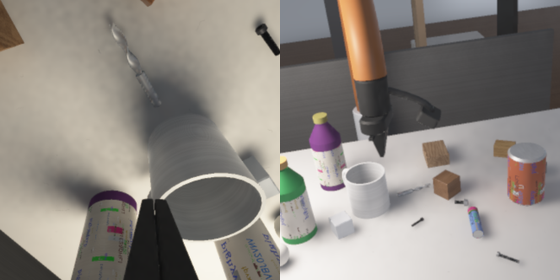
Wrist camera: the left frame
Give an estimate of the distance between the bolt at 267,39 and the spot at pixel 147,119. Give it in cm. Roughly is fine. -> 12 cm.
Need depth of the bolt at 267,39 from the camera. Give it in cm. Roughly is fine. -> 15 cm.
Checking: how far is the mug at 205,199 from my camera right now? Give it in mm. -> 198 mm.
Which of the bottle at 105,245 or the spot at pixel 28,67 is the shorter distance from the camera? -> The spot at pixel 28,67.
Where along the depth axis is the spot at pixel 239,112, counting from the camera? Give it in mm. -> 193 mm.
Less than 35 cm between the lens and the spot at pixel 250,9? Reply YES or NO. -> YES.
